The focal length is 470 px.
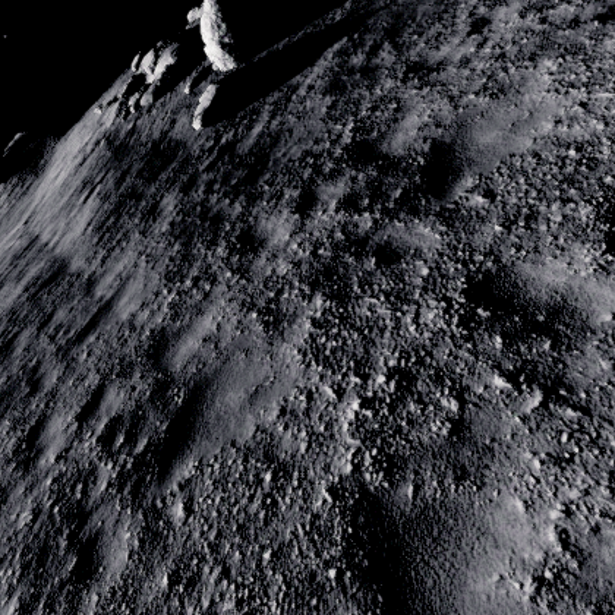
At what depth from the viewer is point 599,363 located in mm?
3115

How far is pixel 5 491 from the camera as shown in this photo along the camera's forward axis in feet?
17.2

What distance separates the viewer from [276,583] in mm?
2923

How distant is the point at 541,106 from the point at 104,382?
6.19m

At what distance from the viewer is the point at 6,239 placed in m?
16.8

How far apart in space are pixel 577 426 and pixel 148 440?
3.76 meters

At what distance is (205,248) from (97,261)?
375cm

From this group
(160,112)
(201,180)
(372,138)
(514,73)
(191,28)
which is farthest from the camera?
(191,28)

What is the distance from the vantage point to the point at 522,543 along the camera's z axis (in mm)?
2522

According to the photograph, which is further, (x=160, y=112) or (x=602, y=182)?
(x=160, y=112)

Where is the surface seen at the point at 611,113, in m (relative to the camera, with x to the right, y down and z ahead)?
(2.84, -1.81, 4.96)

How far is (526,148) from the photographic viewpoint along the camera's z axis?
526 cm

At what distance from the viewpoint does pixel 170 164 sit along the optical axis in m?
11.8

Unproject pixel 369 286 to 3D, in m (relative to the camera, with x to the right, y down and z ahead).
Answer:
(0.59, -0.19, 4.81)

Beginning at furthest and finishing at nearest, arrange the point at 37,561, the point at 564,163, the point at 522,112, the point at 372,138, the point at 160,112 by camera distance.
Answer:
the point at 160,112 > the point at 372,138 > the point at 522,112 > the point at 564,163 > the point at 37,561

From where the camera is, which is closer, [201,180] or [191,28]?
[201,180]

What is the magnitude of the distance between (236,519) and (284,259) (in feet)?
11.3

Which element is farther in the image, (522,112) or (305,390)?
(522,112)

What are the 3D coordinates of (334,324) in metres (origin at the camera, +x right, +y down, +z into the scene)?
(0.24, 0.18, 4.62)

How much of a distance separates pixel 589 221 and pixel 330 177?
12.7ft

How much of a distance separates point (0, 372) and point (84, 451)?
4491 mm

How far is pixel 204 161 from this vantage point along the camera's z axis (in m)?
10.7

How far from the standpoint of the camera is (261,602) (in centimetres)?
287
